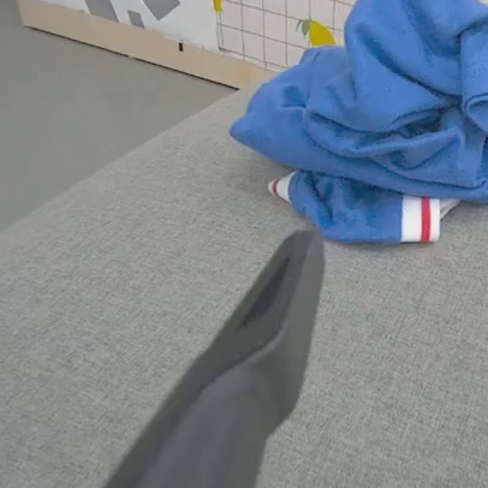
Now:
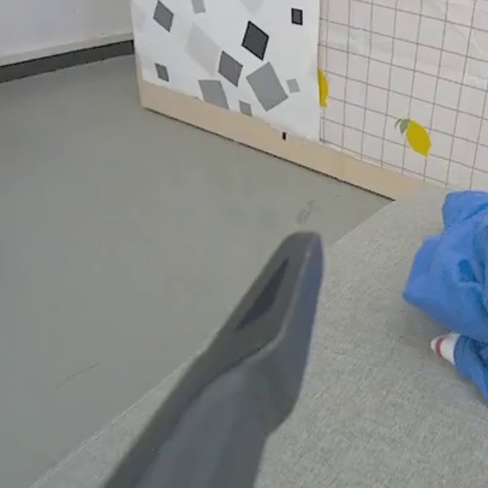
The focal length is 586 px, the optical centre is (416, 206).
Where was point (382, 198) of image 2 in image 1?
hidden
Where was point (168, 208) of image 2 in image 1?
[56, 128]
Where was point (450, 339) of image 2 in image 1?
[286, 177]
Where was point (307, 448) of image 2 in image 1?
[112, 287]
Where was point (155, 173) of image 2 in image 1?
[41, 93]
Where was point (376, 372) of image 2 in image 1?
[206, 215]
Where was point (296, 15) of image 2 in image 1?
out of view
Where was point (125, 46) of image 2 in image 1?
out of view
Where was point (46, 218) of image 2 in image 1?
out of view
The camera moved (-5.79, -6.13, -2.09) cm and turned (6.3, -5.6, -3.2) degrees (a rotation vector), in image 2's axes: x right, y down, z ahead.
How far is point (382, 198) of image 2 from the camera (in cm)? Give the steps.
In image 1: hidden, so can't triangulate
Estimated depth: about 124.0 cm
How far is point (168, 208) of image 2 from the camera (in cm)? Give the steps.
In image 1: (56, 128)
Lens distortion: too large to triangulate
Estimated depth: about 115.4 cm
